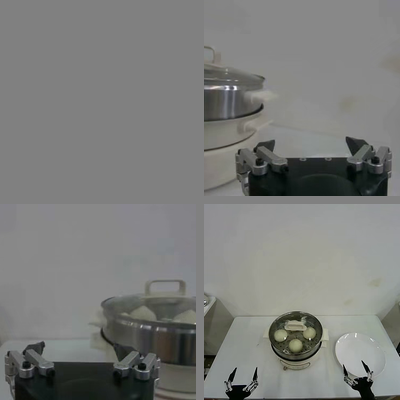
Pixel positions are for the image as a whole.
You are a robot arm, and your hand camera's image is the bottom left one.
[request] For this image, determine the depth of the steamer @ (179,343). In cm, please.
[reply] 30 cm, roughly.
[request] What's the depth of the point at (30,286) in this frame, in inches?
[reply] Its depth is about 28 in.
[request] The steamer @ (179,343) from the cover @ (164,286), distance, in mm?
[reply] About 498 mm, straight-line.
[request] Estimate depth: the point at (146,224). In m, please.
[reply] Roughly 0.71 m.
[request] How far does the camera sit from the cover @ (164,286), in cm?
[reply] Close to 76 cm.
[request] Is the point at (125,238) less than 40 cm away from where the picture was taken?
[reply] nope
